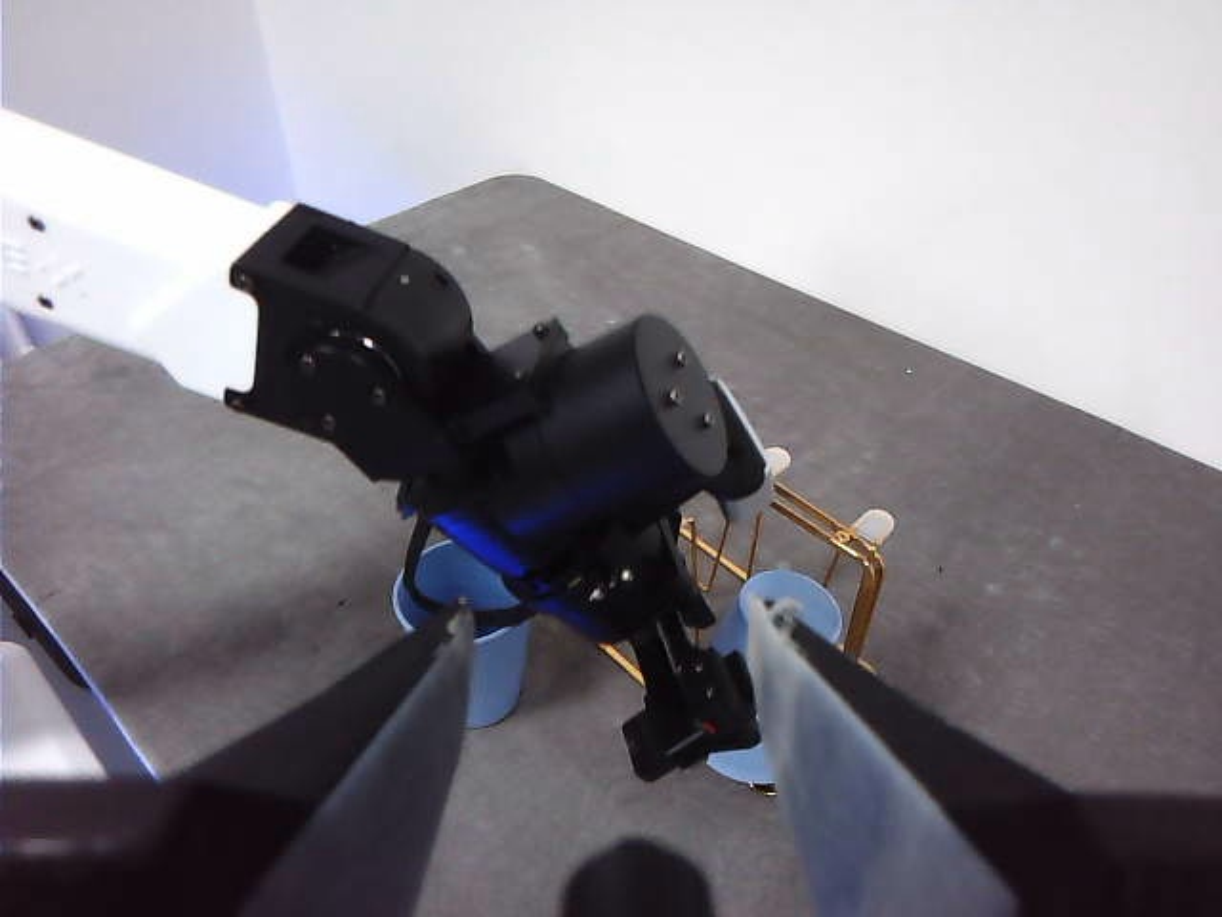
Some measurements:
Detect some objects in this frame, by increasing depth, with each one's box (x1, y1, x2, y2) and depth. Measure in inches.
blue cup: [708, 569, 842, 785]; 18.2 in
gold metal rack: [601, 481, 884, 684]; 19.9 in

